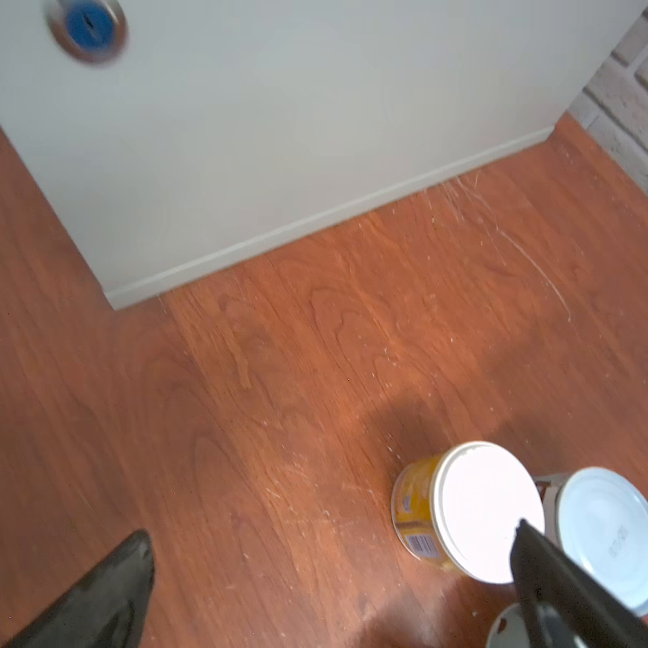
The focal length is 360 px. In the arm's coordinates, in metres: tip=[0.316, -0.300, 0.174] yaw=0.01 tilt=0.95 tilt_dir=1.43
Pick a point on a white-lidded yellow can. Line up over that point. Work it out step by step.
White-lidded yellow can: pixel (419, 505)
Going straight down, the gripper lands at: (281, 541)
Error right in the image ≈ 0.074 m
Error up in the image ≈ 0.016 m
Image right, in the arm's axes = (cos(yaw), sin(yaw)) = (cos(0.01), sin(0.01)) = (1.000, 0.010)
Image up, in the arm's axes = (-sin(yaw), cos(yaw)) = (-0.010, 1.000)
Move = error right * image right + error up * image up = 0.074 * (1.000, 0.010) + 0.016 * (-0.010, 1.000) = (0.074, 0.017) m
New position = tip + move = (0.316, -0.300) + (0.074, 0.017) = (0.390, -0.283) m
Length of the move = sqrt(0.074^2 + 0.017^2) = 0.076 m
Already lined up (within 0.02 m)? 0.076 >= 0.02, so no
